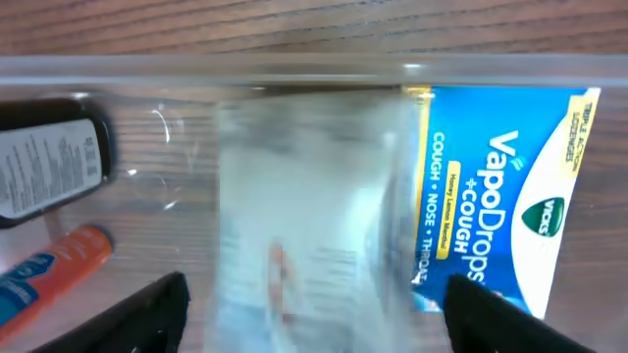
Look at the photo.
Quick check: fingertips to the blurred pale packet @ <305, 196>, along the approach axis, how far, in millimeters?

51 mm or so.

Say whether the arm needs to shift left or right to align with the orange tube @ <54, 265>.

Left, no doubt.

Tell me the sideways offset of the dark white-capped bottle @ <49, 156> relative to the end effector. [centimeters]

Estimate: 12.0 cm left.

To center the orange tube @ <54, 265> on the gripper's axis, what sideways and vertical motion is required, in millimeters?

It's 138 mm left and 43 mm down in the gripper's frame.

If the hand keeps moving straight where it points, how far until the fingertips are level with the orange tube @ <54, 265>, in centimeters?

Something like 6.1 cm.

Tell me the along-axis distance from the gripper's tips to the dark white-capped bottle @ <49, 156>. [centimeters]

About 6.3 cm along the axis.

